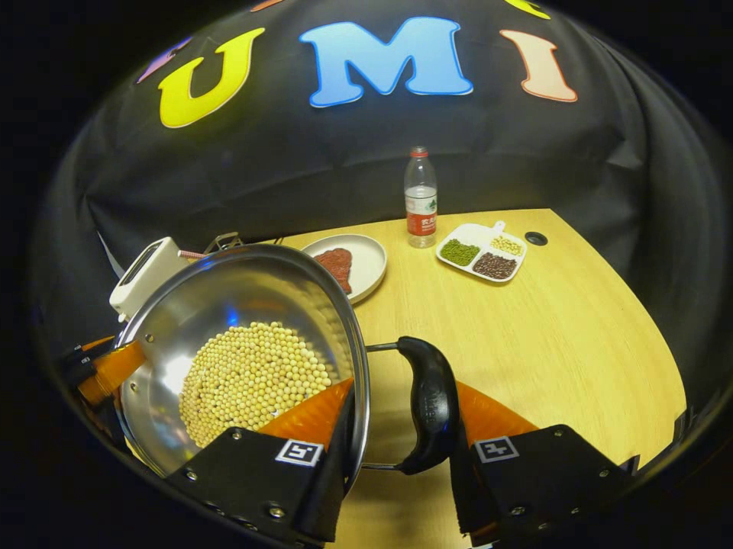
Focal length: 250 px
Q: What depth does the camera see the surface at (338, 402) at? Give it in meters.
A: 0.104 metres
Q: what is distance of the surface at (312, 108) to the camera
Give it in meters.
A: 0.391 metres
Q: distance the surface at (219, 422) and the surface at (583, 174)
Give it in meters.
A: 0.901 metres
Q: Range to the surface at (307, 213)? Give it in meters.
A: 0.585 metres
